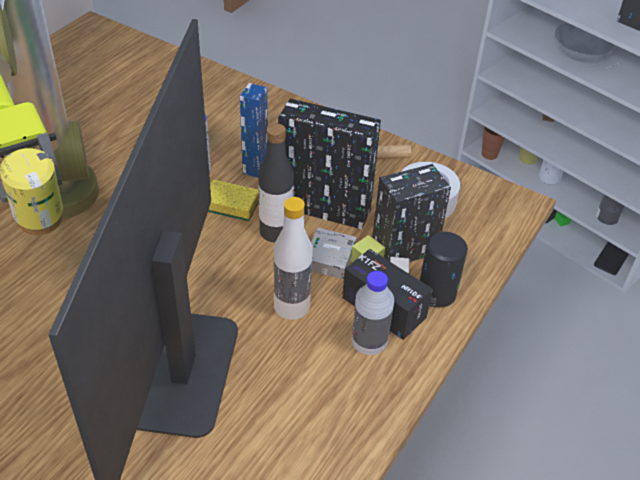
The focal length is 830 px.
The scene depth at the jar is 102 cm.
The breadth of the can at pixel <443, 267> is about 6 cm.
